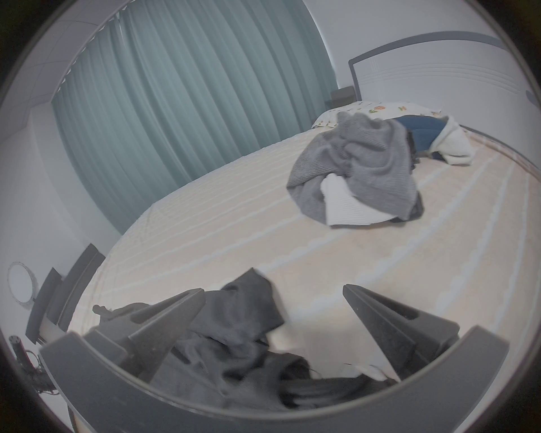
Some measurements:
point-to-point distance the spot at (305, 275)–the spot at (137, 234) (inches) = 34.4
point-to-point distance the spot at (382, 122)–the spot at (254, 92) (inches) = 49.5
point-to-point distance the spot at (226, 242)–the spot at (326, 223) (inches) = 7.5
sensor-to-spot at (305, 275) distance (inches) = 6.8
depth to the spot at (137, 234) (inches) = 24.2
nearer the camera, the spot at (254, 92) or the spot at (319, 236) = spot at (319, 236)
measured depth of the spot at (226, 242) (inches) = 11.1
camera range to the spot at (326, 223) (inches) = 8.6
